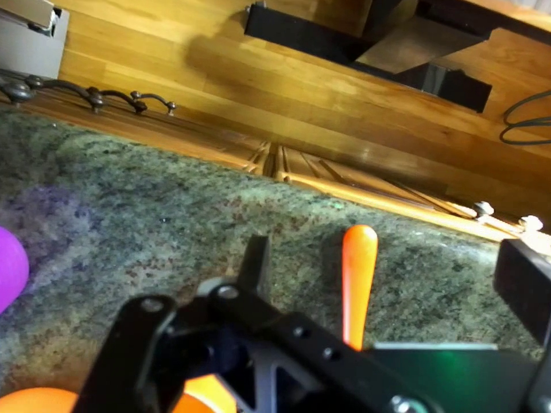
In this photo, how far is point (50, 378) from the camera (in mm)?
293

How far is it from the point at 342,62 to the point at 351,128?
0.21 meters

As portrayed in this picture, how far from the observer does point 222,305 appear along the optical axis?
110mm

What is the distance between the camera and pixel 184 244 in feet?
0.90

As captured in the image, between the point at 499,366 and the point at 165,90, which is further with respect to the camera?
the point at 165,90

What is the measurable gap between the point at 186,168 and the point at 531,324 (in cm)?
20.5

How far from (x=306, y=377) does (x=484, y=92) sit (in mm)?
1113

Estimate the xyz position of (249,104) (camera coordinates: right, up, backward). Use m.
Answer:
(-0.069, 0.277, -1.146)

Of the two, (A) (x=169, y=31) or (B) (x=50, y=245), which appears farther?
(A) (x=169, y=31)

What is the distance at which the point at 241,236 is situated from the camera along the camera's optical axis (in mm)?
273

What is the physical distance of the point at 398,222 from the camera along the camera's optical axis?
27.7cm

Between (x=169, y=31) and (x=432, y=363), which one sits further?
(x=169, y=31)

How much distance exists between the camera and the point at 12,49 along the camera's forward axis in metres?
0.95

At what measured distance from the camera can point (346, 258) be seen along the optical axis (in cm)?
26.8

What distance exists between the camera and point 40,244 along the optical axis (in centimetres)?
27.5

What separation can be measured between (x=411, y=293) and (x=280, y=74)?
94.2 centimetres

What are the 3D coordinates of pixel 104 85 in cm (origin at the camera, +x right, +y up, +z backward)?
(-44.9, 31.9, -114.6)

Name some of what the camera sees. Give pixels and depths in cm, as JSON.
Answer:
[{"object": "orange knife", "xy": [356, 295], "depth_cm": 27.3}, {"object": "floor", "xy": [161, 63], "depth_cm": 112.7}, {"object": "counter", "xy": [121, 201], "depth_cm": 26.9}]
